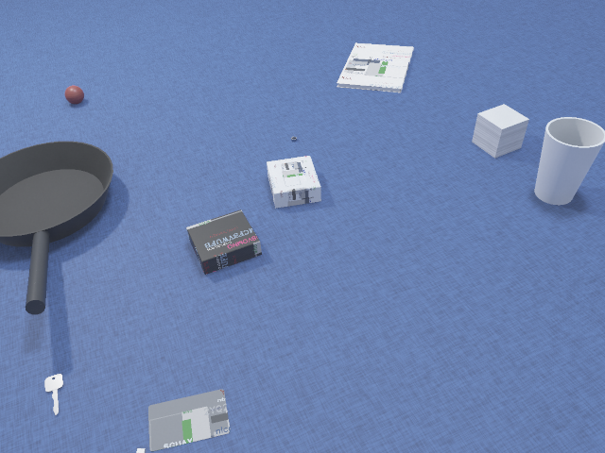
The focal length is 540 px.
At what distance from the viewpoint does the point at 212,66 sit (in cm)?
119.6

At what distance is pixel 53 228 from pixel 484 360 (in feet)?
1.977

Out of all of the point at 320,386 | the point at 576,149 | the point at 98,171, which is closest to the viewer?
the point at 320,386

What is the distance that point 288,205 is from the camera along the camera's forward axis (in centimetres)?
83.2

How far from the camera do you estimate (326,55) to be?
3.969ft

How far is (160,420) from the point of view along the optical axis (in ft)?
1.902

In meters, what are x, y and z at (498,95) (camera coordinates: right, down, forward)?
(0.376, -0.252, 1.048)

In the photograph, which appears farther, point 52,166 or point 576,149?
point 52,166

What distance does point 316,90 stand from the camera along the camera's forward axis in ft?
3.597

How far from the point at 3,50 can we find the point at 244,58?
0.631 metres

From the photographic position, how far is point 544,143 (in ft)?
2.529

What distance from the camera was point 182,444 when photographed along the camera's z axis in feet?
1.836

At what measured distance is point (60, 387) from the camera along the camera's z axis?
61.1 centimetres

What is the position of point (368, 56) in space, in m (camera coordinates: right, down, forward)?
(0.142, -0.372, 1.176)

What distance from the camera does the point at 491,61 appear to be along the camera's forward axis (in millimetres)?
1150

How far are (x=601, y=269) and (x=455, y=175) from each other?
255 millimetres

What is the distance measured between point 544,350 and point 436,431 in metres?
0.170

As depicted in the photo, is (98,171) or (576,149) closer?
(576,149)

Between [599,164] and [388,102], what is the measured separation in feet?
1.241

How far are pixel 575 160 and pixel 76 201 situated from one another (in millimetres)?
750

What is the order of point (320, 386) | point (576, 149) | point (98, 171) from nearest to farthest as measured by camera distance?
point (320, 386) < point (576, 149) < point (98, 171)

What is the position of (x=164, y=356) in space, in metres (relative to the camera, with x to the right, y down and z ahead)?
(-0.166, 0.157, 0.641)
